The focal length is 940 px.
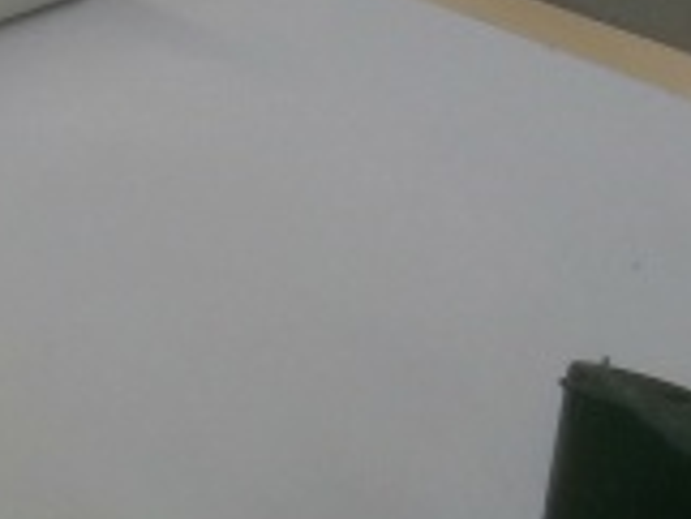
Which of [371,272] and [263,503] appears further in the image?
[371,272]

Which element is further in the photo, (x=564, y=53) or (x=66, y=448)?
(x=564, y=53)

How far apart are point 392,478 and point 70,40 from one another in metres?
0.254

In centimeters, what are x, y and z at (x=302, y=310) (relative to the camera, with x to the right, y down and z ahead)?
(-1.4, 1.6, 28.5)

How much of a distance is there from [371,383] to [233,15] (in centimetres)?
23.6

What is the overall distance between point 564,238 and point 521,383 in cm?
7.7

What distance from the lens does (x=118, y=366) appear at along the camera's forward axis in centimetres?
25.2

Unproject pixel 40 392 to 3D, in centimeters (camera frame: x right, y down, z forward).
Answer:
(-8.1, 3.5, 23.9)

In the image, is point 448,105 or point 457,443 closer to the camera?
point 457,443

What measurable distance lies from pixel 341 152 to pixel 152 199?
0.077 metres

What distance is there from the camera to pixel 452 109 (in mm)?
398

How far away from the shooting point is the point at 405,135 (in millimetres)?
376

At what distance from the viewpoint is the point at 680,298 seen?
0.321m

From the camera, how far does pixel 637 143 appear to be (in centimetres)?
39.5

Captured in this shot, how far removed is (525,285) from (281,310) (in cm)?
8.0

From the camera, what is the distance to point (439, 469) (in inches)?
9.66

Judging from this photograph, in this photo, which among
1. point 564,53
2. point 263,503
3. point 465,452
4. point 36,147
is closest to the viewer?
point 263,503

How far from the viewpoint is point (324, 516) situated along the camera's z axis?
0.743 ft

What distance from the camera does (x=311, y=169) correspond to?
1.138 ft

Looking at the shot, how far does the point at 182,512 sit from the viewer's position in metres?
0.218

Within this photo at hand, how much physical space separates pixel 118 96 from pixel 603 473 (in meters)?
0.306

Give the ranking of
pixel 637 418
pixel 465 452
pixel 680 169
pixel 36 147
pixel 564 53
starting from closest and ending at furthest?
1. pixel 637 418
2. pixel 465 452
3. pixel 36 147
4. pixel 680 169
5. pixel 564 53

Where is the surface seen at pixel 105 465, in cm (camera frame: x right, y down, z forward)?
(-5.9, 5.1, 22.4)
